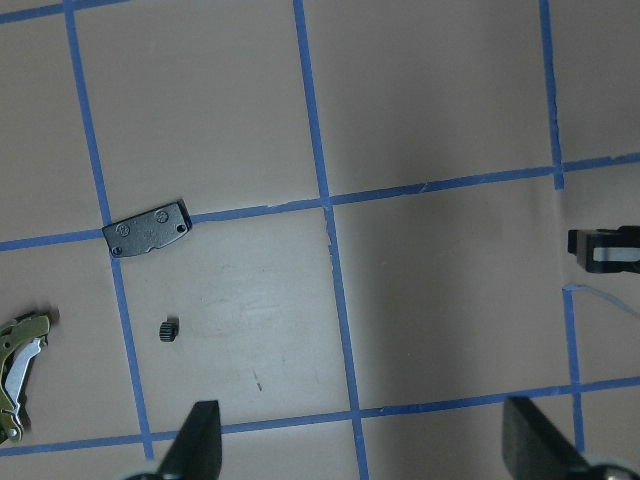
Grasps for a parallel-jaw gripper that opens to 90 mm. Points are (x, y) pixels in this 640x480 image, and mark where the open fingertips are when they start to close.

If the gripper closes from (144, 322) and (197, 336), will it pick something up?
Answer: Yes

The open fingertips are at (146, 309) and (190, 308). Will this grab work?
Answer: No

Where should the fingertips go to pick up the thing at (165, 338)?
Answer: [[154, 329], [186, 330]]

